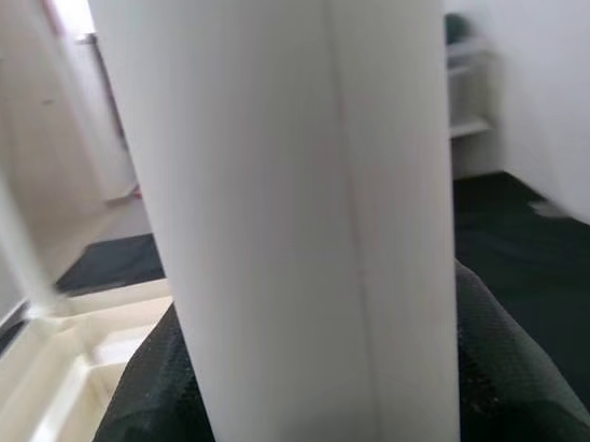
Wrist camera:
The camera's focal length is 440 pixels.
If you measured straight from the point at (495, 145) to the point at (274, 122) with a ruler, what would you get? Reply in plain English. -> About 83.8 cm apart.
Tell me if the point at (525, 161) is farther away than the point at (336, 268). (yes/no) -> yes
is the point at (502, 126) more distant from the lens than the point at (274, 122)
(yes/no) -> yes
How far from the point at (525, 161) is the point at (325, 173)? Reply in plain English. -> approx 78.2 cm
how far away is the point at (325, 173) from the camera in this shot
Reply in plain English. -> I'd estimate 5.8 cm.
